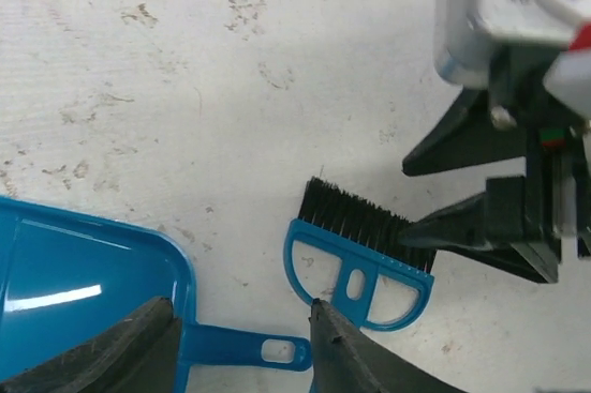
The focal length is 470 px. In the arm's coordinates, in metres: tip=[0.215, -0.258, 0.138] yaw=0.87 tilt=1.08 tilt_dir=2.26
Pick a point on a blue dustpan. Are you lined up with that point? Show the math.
Blue dustpan: pixel (74, 267)
Going straight down, the gripper lands at: (179, 317)
Error right in the picture: about -0.059 m
Error up in the picture: about 0.026 m
Picture right, in the arm's axes = (cos(yaw), sin(yaw)) = (cos(0.87), sin(0.87)) = (0.645, 0.764)
Picture up, in the arm's axes = (-sin(yaw), cos(yaw)) = (-0.764, 0.645)
Move = error right * picture right + error up * picture up = -0.059 * (0.645, 0.764) + 0.026 * (-0.764, 0.645) = (-0.058, -0.028) m
New position = tip + move = (0.215, -0.258) + (-0.058, -0.028) = (0.157, -0.286) m
Distance to move = sqrt((-0.058)^2 + (-0.028)^2) = 0.064 m
Lined up (within 0.02 m)? 0.064 >= 0.02, so no
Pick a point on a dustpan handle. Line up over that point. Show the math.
Dustpan handle: pixel (220, 347)
Going straight down, the gripper lands at: (179, 317)
Error right in the picture: about 0.021 m
Error up in the picture: about -0.017 m
Picture right, in the arm's axes = (cos(yaw), sin(yaw)) = (cos(0.87), sin(0.87)) = (0.645, 0.764)
Picture up, in the arm's axes = (-sin(yaw), cos(yaw)) = (-0.764, 0.645)
Move = error right * picture right + error up * picture up = 0.021 * (0.645, 0.764) + (-0.017) * (-0.764, 0.645) = (0.027, 0.005) m
New position = tip + move = (0.215, -0.258) + (0.027, 0.005) = (0.242, -0.253) m
Distance to move = sqrt(0.027^2 + 0.005^2) = 0.027 m
Lined up to begin with (within 0.02 m)? 0.027 >= 0.02, so no
